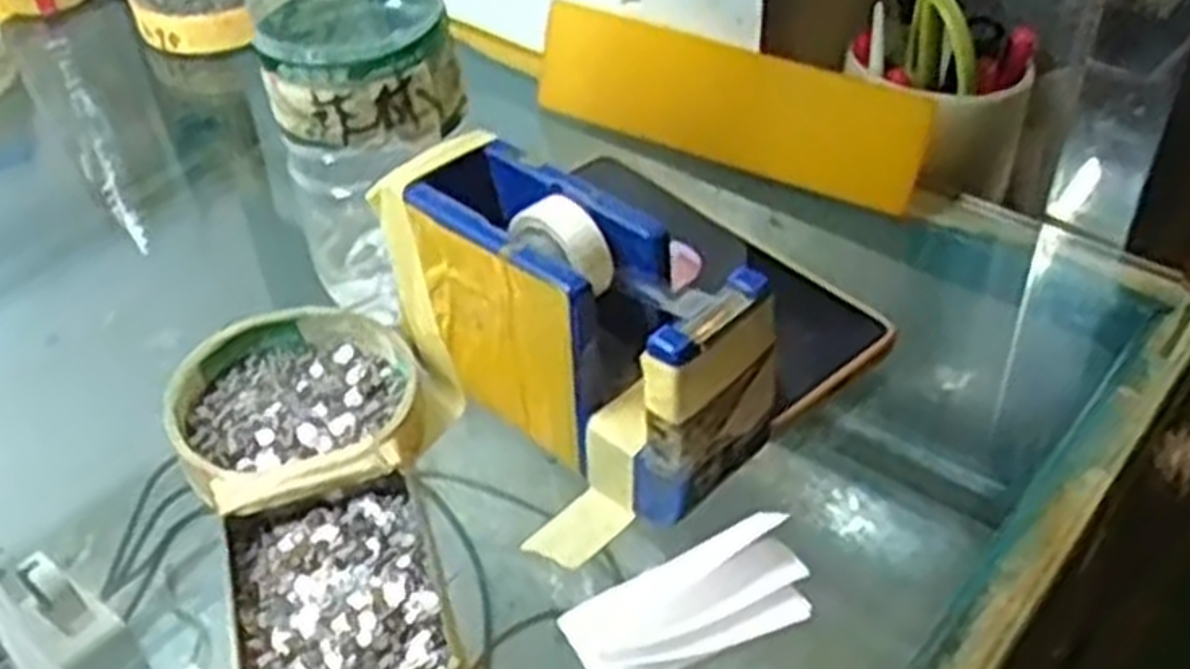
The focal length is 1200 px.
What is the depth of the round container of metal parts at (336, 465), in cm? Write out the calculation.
Edges: (187, 479), (452, 388)
Real size ~ 9.5 cm
Size in pixels = sqrt((452 - 187)**2 + (479 - 388)**2) = 280 px
Distance = focal length * real size / size in pixels = 1200 * 9.5 / 280 = 40.7 cm
